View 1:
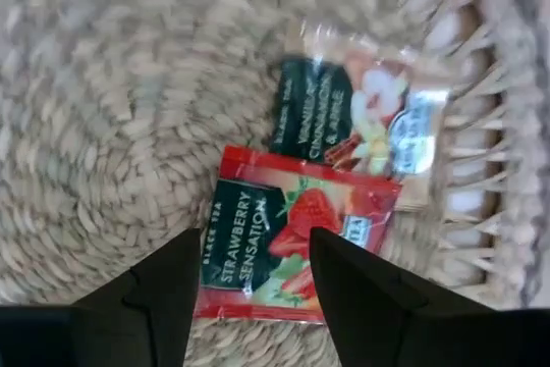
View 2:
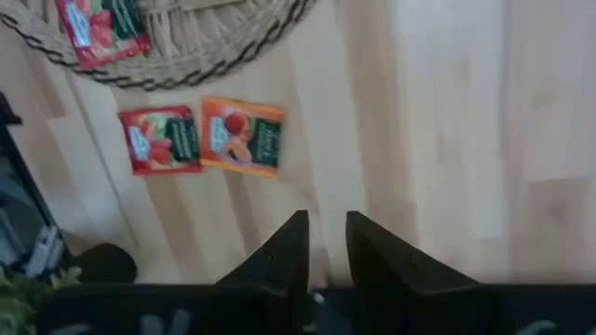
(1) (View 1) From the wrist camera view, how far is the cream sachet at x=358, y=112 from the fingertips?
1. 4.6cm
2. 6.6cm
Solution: 2. 6.6cm
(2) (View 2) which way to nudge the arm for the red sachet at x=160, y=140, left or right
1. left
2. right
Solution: 1. left
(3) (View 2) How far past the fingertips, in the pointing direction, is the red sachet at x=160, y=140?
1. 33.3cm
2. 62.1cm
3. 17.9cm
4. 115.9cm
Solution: 3. 17.9cm
